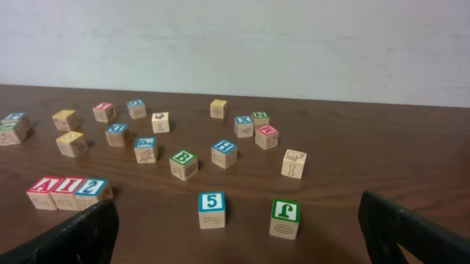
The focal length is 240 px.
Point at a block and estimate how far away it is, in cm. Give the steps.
Pixel: (211, 200)
Opposite edges: (210, 192), (213, 228)
Size in pixels = √((213 - 210)² + (228 - 192)²) = 36 px
Physical size ≈ 4.2 cm
Distance from the camera = focal length · physical size / size in pixels = 240 · 4.2 / 36 = 28.0 cm
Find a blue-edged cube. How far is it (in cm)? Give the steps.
Pixel: (145, 149)
Opposite edges: (146, 137), (146, 163)
Size in pixels = 163 - 137 = 26 px
Physical size ≈ 4.1 cm
Distance from the camera = focal length · physical size / size in pixels = 240 · 4.1 / 26 = 37.8 cm
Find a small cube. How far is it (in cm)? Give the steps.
Pixel: (183, 160)
Opposite edges: (183, 149), (183, 180)
Size in pixels = 180 - 149 = 31 px
Physical size ≈ 4.5 cm
Distance from the camera = focal length · physical size / size in pixels = 240 · 4.5 / 31 = 34.8 cm
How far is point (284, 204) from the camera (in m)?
0.274
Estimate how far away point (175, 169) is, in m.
0.346
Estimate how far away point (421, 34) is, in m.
0.512
